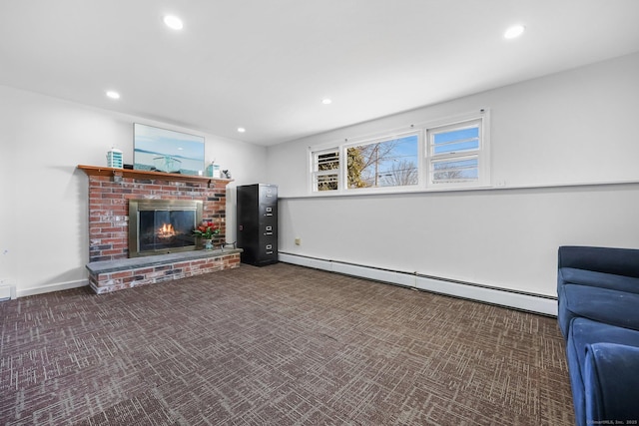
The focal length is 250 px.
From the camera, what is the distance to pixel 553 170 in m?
2.53

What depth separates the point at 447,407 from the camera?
1359mm

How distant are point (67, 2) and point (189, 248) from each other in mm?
3440

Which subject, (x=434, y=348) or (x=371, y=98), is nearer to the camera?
(x=434, y=348)

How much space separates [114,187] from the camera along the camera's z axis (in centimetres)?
361

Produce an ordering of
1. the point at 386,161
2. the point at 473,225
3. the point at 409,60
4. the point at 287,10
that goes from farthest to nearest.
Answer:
the point at 386,161, the point at 473,225, the point at 409,60, the point at 287,10

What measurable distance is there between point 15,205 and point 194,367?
320 centimetres

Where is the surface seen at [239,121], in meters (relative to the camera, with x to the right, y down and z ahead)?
(-1.27, -1.46, 3.99)

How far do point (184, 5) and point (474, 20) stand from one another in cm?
203

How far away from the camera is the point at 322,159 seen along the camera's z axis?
15.4ft

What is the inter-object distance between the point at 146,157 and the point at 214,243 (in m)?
1.83

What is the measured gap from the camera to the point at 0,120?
113 inches

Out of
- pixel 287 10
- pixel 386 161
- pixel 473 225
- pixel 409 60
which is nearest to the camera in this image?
pixel 287 10

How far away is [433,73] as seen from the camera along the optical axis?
8.34 feet

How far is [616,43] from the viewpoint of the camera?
2.08 m

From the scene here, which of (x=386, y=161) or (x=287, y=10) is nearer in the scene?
(x=287, y=10)

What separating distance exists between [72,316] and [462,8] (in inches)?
166

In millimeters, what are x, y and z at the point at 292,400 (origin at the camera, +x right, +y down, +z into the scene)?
(-154, 1052, 1413)

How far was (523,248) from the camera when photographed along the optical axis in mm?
2670

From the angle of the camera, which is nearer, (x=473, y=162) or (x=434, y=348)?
(x=434, y=348)

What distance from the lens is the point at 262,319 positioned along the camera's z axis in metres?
2.41

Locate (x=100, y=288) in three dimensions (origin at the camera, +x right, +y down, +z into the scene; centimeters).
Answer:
(-270, 94, 311)

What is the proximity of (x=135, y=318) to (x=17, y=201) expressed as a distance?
7.17ft
